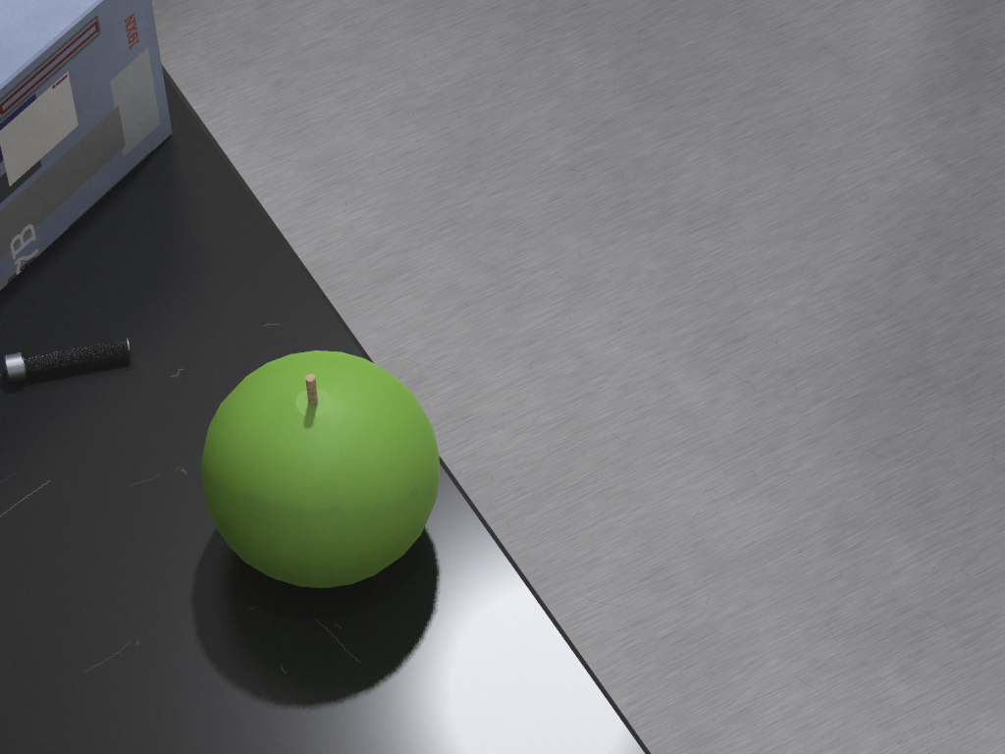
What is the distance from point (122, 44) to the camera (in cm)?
86.7

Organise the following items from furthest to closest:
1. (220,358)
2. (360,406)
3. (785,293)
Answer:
1. (785,293)
2. (220,358)
3. (360,406)

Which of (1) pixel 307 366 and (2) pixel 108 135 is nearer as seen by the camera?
(1) pixel 307 366

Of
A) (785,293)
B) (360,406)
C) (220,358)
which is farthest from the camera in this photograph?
(785,293)

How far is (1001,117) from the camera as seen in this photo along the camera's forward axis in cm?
205.6

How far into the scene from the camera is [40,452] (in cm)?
84.1

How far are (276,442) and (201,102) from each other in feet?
4.371

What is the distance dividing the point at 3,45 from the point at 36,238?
6.6 cm

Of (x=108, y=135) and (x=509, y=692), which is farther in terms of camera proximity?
(x=108, y=135)

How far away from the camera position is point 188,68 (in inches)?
82.69

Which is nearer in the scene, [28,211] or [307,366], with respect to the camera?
[307,366]

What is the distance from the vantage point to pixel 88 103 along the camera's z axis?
0.868 metres

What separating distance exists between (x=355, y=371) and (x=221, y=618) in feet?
0.253

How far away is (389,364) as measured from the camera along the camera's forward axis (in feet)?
6.348

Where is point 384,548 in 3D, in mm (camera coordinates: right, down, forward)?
(-31, 44, 782)

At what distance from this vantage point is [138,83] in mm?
885

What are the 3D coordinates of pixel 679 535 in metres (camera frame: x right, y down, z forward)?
(0.108, 0.097, 1.848)

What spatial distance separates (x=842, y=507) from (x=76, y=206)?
40.72 inches

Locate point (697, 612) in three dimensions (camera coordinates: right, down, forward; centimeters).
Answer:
(11.6, 14.1, 181.3)

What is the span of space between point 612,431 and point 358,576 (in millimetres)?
1114

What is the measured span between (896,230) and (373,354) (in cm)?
35.6

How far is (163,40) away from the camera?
6.946 feet

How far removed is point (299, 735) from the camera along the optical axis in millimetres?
782
